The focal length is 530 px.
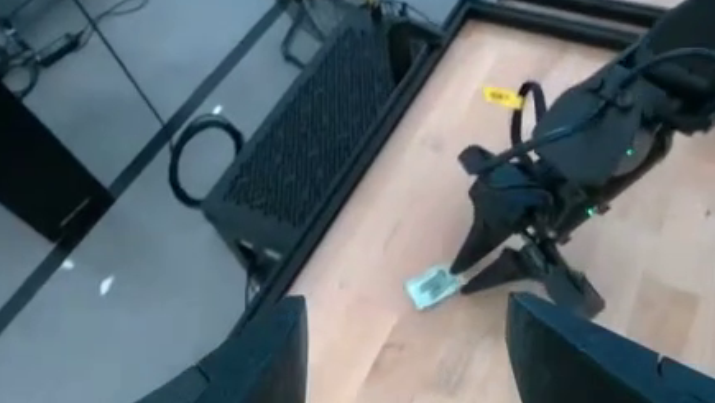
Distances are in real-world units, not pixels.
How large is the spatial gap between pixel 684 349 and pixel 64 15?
113.66 inches

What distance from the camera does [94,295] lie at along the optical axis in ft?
5.35

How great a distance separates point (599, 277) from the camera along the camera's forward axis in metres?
0.50

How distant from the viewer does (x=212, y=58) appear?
220.1cm

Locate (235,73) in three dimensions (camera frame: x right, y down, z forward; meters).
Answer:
(-0.483, -0.508, 2.125)

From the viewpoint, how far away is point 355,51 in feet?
3.76

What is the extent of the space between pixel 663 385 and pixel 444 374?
0.43 meters

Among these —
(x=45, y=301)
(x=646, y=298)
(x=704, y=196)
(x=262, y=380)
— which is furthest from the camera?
(x=45, y=301)

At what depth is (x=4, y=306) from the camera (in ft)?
5.45

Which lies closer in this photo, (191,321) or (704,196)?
(704,196)

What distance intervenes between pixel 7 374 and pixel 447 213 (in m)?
1.56

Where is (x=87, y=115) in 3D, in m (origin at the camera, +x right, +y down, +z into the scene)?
(-1.080, -0.342, 2.125)

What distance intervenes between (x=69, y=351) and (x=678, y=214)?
1.59 meters

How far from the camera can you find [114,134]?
6.686 ft

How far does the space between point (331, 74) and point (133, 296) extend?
96.8 centimetres

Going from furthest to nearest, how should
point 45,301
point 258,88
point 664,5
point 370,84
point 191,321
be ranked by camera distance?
point 258,88 → point 45,301 → point 191,321 → point 370,84 → point 664,5

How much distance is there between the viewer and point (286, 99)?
3.581 ft

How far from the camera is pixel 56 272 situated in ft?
5.59

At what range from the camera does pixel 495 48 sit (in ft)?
2.28

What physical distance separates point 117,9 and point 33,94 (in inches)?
22.62

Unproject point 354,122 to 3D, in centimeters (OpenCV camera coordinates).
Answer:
(-0.6, -15.1, 103.3)

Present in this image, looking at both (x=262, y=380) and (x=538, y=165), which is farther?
(x=538, y=165)

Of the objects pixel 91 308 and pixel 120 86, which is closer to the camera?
pixel 91 308
